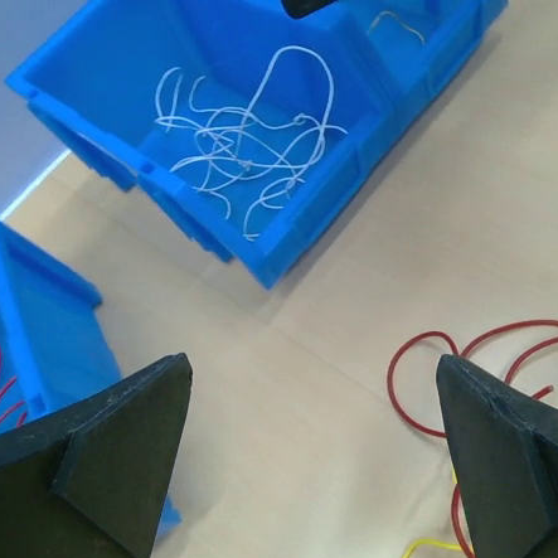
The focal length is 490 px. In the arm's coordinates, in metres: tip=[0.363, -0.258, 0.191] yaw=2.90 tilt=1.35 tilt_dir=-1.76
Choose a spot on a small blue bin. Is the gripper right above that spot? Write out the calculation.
Small blue bin: pixel (90, 82)
Where the gripper would land: (395, 455)
Error right in the picture ≈ -0.211 m
Error up in the picture ≈ 0.283 m
Picture right, in the arm's axes = (cos(yaw), sin(yaw)) = (cos(2.90), sin(2.90)) = (-0.971, 0.239)
Picture up, in the arm's axes = (-sin(yaw), cos(yaw)) = (-0.239, -0.971)
Move = error right · picture right + error up · picture up = -0.211 · (-0.971, 0.239) + 0.283 · (-0.239, -0.971) = (0.137, -0.325) m
Goal = tip + move = (0.363, -0.258) + (0.137, -0.325) = (0.500, -0.583) m
Length of the move = √(0.137² + (-0.325)²) = 0.353 m
Lined up (within 0.02 m)? 0.353 ≥ 0.02, so no
